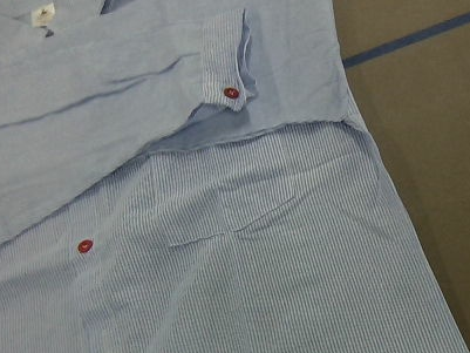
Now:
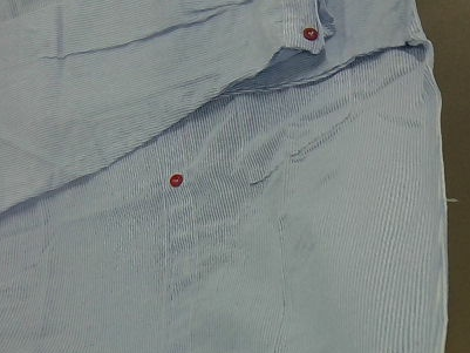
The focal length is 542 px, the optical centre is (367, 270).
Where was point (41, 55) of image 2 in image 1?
out of view
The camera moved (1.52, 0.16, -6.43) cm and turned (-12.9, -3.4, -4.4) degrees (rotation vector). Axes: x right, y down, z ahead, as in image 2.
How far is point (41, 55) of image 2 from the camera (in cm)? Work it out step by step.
Same point in image 1: out of view, so can't triangulate
Depth ≈ 52.0 cm
